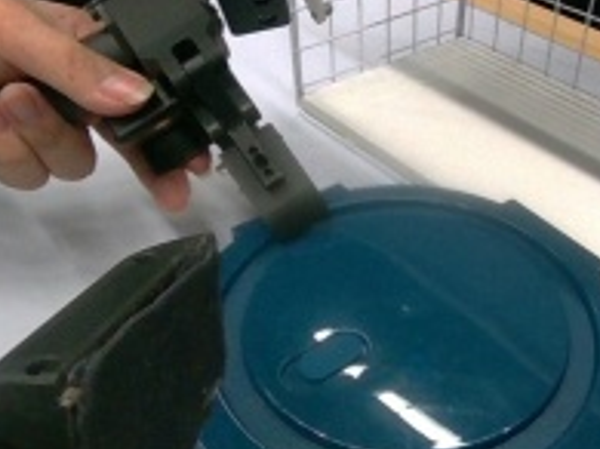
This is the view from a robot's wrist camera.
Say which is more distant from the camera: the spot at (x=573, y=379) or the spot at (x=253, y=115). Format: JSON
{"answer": "spot at (x=253, y=115)"}
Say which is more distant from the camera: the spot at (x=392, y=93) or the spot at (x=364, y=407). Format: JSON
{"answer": "spot at (x=392, y=93)"}
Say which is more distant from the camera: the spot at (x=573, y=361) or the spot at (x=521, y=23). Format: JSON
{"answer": "spot at (x=521, y=23)"}
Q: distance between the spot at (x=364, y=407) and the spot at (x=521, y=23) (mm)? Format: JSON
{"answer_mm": 439}
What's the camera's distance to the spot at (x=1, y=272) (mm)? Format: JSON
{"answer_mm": 354}
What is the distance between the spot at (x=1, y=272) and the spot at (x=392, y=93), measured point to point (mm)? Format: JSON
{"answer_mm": 249}
